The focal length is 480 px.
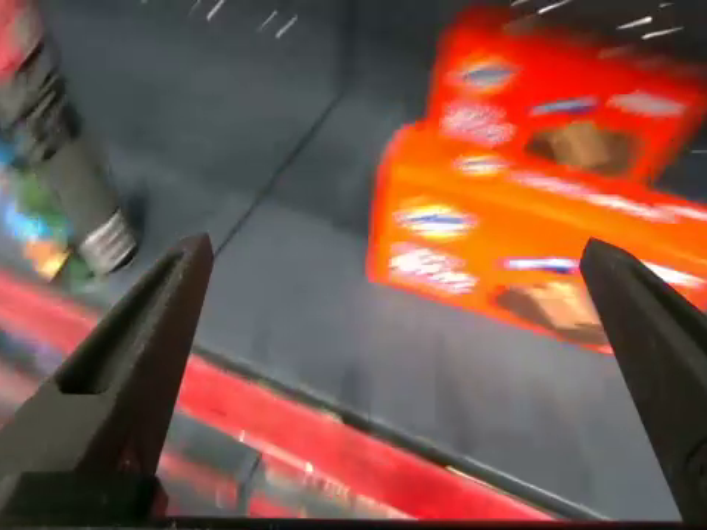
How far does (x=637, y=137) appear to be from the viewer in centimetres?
33.9

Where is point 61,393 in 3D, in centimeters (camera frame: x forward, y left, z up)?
(7.5, 4.5, -2.0)

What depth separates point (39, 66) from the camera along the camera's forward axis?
21.4 centimetres

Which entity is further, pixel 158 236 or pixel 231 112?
pixel 231 112

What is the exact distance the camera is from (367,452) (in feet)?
0.890

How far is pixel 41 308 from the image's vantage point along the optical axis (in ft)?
1.037

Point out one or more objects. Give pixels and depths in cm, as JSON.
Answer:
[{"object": "standing can", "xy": [36, 133], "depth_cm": 22.7}]

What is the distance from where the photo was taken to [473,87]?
1.164 ft

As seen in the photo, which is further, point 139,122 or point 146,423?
point 139,122

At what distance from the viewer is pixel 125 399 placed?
0.077m

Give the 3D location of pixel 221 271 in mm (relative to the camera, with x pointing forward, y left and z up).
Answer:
(325, 88, -5)

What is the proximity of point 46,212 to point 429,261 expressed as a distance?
0.213m

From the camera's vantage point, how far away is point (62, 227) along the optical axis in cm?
27.0

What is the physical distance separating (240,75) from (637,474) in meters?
0.440

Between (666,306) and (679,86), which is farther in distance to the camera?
(679,86)

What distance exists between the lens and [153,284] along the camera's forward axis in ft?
0.329

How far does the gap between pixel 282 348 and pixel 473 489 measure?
0.134 meters

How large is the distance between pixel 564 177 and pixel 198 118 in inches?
12.22
